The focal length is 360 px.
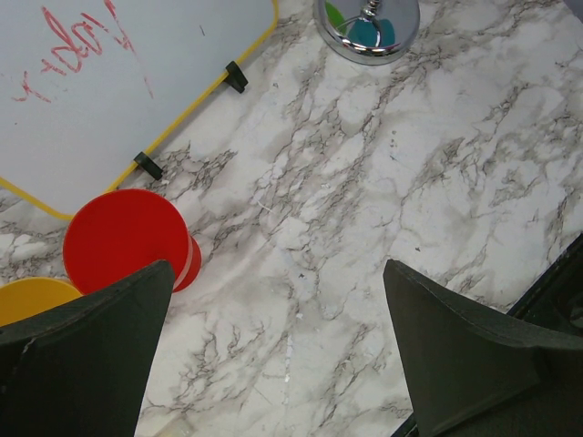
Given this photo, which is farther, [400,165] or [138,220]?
[400,165]

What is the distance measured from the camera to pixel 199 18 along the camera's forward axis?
37.4cm

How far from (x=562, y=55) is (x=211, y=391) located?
2.224 feet

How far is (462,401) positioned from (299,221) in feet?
1.174

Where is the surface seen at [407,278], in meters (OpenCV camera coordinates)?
(0.039, 0.019, 0.122)

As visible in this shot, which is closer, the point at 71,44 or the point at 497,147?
the point at 71,44

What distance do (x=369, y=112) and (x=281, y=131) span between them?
12.1 cm

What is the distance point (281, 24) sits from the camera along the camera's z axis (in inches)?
18.62

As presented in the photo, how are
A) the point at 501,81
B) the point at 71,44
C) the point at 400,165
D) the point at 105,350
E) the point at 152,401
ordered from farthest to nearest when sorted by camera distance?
1. the point at 501,81
2. the point at 400,165
3. the point at 152,401
4. the point at 71,44
5. the point at 105,350

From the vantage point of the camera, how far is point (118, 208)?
0.264 meters

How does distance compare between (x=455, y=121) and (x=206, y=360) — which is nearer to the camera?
(x=206, y=360)

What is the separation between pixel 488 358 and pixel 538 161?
1.766 ft

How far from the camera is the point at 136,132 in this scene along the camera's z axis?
0.379m

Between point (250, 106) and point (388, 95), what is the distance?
18.6cm

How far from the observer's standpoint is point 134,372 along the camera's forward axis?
11.4 cm

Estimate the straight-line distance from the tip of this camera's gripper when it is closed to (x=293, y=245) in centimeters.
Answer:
28.2

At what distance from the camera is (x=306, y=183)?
445 mm

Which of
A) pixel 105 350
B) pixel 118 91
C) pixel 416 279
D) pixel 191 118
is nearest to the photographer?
pixel 105 350

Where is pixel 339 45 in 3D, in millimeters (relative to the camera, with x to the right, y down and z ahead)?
(59, -233, 468)

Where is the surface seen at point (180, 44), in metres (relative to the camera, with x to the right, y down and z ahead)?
(-0.119, -0.188, 0.372)

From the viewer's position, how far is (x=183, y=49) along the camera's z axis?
1.233 ft

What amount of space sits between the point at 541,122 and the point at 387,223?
0.936ft

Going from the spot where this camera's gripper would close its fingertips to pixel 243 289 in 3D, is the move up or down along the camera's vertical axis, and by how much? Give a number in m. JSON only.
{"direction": "down", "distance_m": 0.058}

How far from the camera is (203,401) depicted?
1.280ft

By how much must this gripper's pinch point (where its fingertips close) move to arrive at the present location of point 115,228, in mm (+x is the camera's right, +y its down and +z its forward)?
(-132, -14, 127)

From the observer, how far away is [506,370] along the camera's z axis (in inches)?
2.57

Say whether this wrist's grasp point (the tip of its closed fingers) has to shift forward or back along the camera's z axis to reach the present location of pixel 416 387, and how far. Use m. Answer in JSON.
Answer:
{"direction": "back", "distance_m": 0.036}
